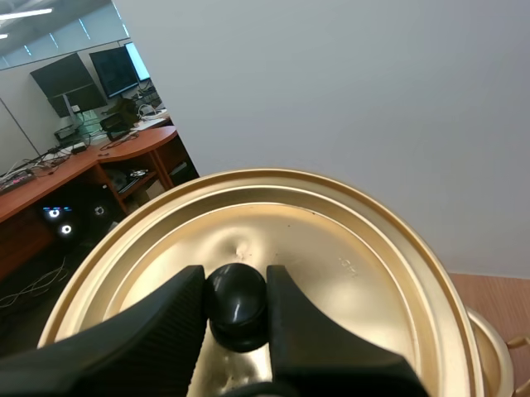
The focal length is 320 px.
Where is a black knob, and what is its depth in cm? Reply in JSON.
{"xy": [236, 308], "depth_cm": 10.5}
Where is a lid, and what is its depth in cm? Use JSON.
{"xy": [348, 249], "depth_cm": 15.3}
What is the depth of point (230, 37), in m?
0.411
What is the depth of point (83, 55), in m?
2.332
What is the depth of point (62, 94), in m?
2.214
